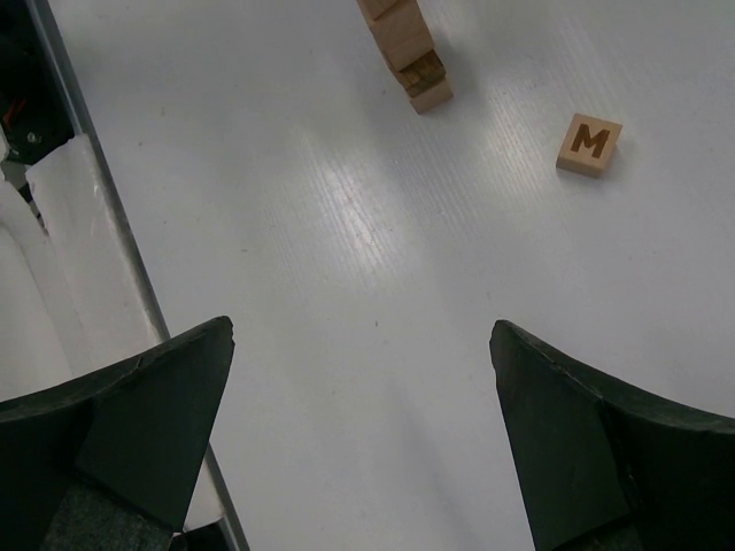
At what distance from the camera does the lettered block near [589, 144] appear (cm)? roughly 28.3 centimetres
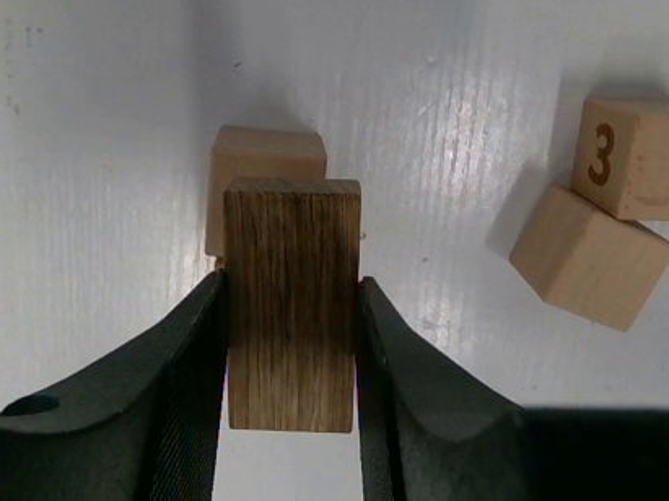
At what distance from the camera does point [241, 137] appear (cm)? roughly 17.4 centimetres
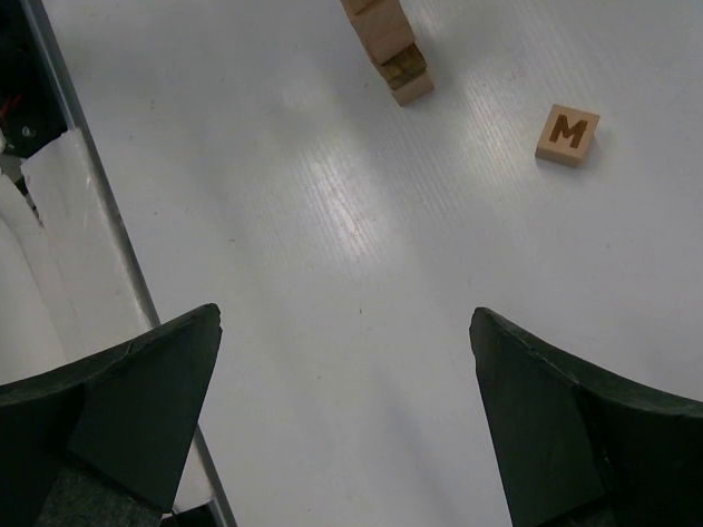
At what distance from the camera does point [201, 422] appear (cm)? roughly 41.2 centimetres
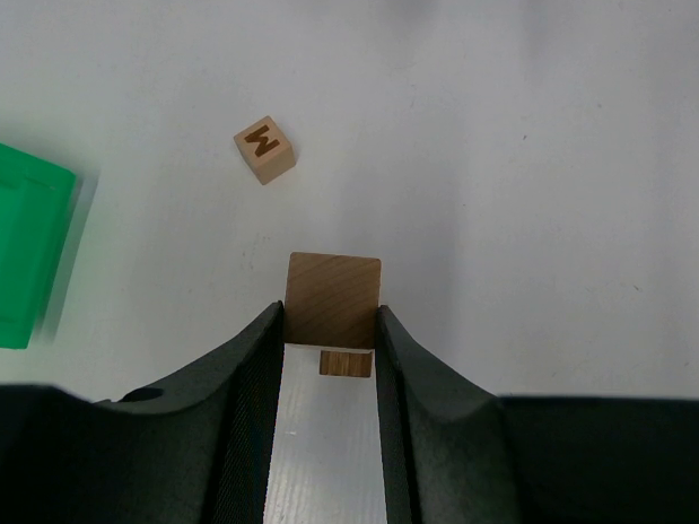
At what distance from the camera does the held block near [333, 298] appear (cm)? roughly 14.0 centimetres
